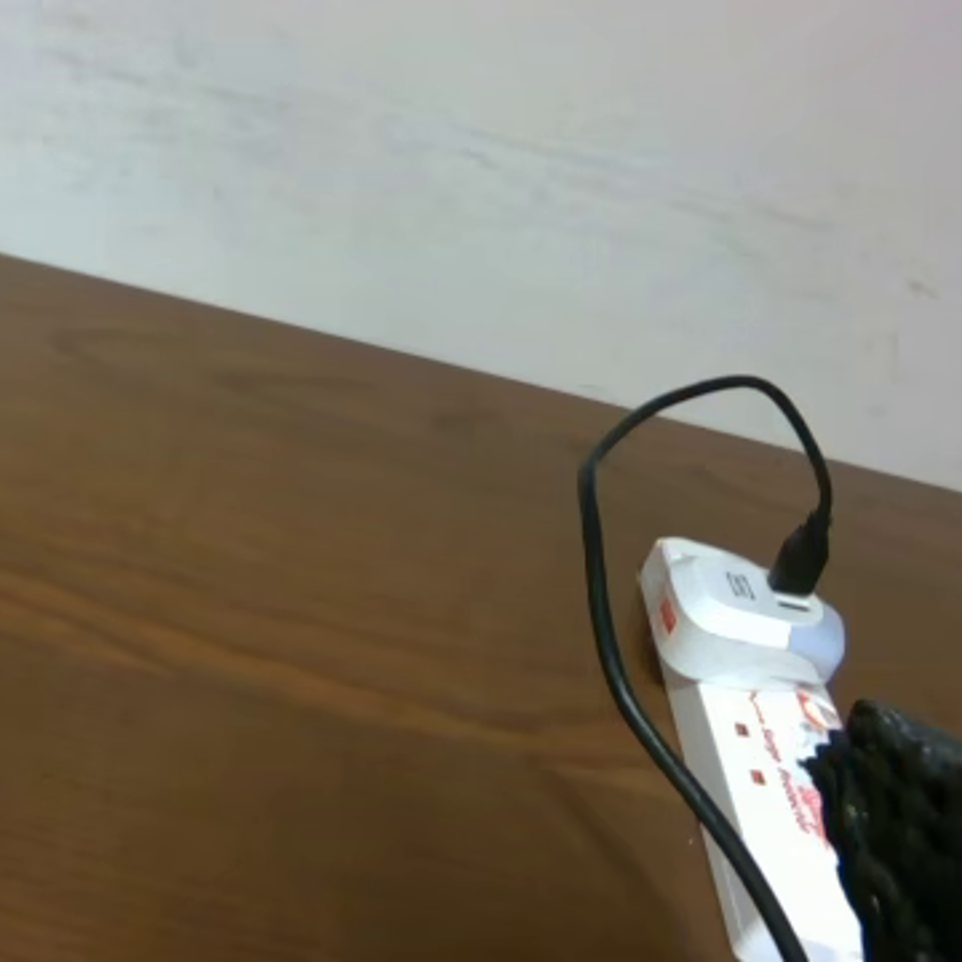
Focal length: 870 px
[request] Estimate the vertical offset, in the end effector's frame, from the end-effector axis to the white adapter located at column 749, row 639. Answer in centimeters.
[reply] It's 11.9 centimetres down.
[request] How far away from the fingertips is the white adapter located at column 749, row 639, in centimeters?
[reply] 27.1 centimetres, roughly.
